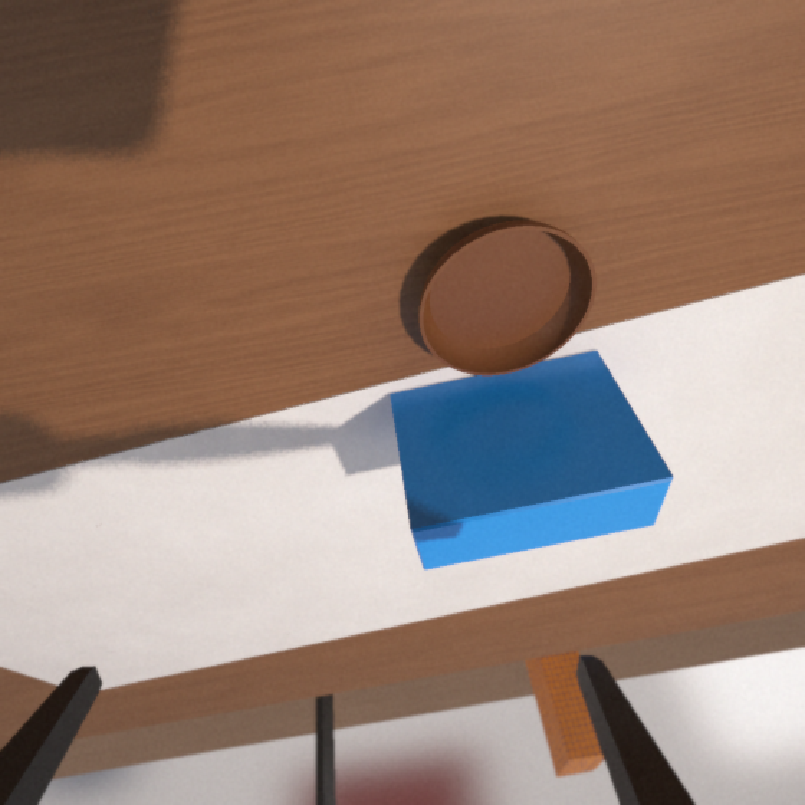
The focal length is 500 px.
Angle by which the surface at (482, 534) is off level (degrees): 0
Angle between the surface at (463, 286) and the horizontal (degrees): 0
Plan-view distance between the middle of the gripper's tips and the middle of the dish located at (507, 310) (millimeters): 60
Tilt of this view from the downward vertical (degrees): 47
